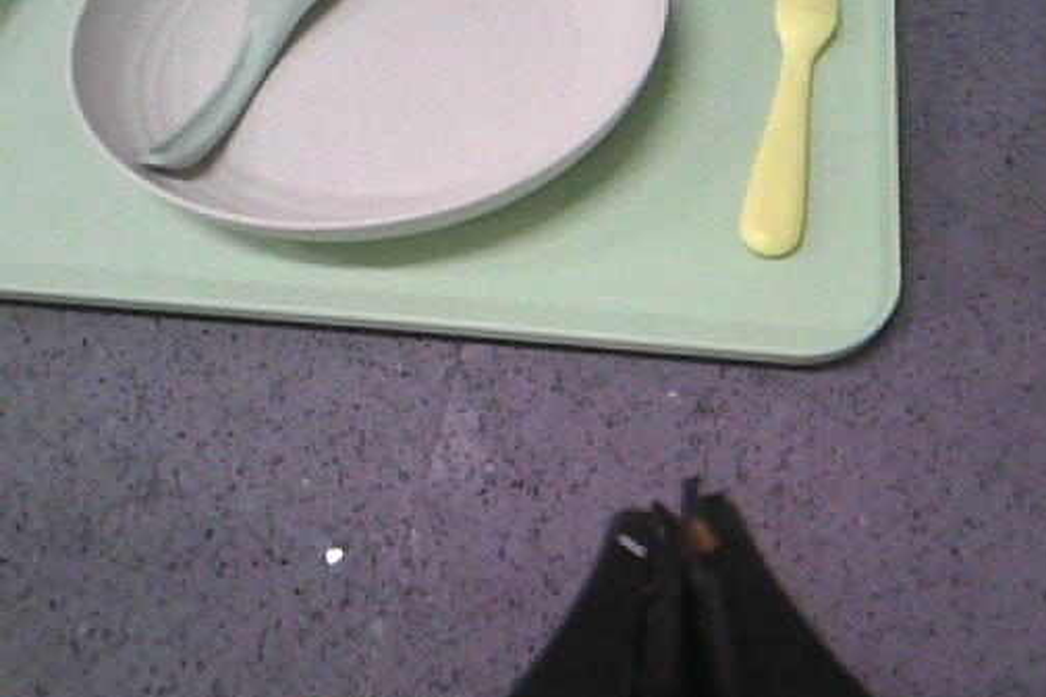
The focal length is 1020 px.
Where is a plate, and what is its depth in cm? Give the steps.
Location: (490, 40)
Opposite edges: (73, 35), (661, 35)
Span in pixels = 661 - 73 = 588 px
Actual span: about 22.0 cm
Distance from the camera = focal length * actual span / span in pixels = 1020 * 22.0 / 588 = 38.2 cm
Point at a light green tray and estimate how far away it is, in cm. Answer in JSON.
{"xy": [625, 256], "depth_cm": 36.0}
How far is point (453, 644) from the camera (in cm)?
28.6
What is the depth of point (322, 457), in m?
0.320
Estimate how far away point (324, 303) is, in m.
0.348
